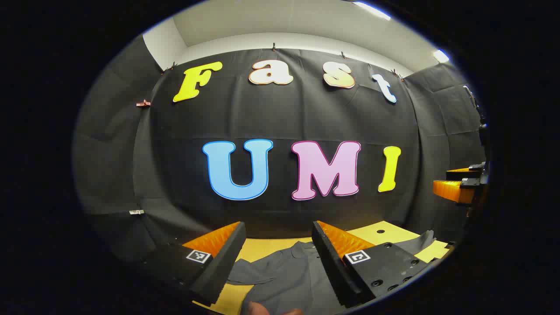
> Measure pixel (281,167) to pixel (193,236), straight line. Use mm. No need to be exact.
706 millimetres
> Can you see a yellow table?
yes
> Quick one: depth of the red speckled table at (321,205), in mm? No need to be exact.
No red speckled table in view, so I can't say.
